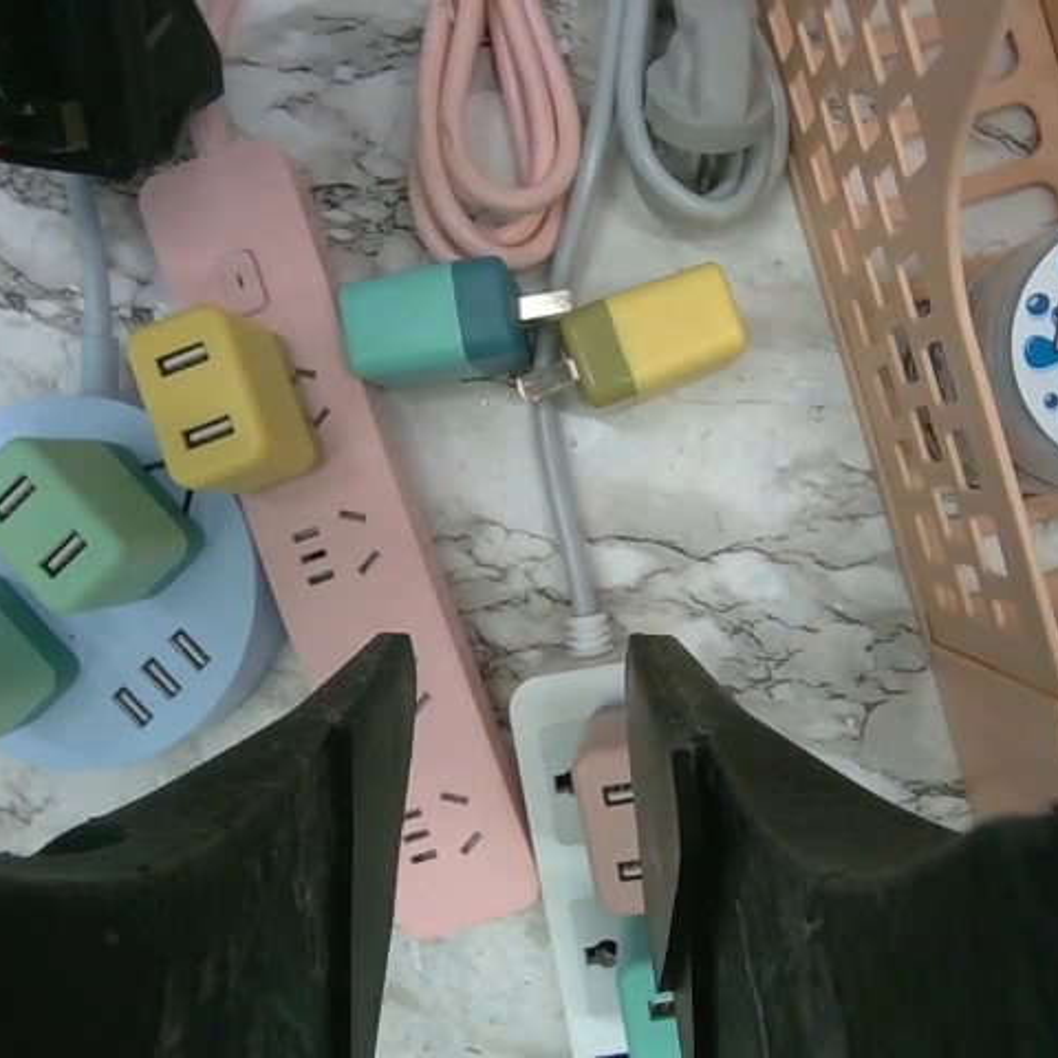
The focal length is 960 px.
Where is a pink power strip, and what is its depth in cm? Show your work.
Pixel: (239, 243)
Opposite edges: (266, 566), (420, 512)
Apparent size = √((420 - 266)² + (566 - 512)²) = 163 px
True size ≈ 4.6 cm
Distance = focal length × true size / apparent size = 960 × 4.6 / 163 = 27.1 cm
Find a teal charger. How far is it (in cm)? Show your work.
Pixel: (439, 318)
Opposite edges: (345, 335), (570, 307)
Apparent size = √((570 - 345)² + (335 - 307)²) = 227 px
True size ≈ 6.0 cm
Distance = focal length × true size / apparent size = 960 × 6.0 / 227 = 25.4 cm
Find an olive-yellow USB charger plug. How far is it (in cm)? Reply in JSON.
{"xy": [212, 364], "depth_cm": 22.1}
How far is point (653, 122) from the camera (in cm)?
25.0
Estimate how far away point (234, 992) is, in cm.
6.4
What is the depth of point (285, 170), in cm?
26.4
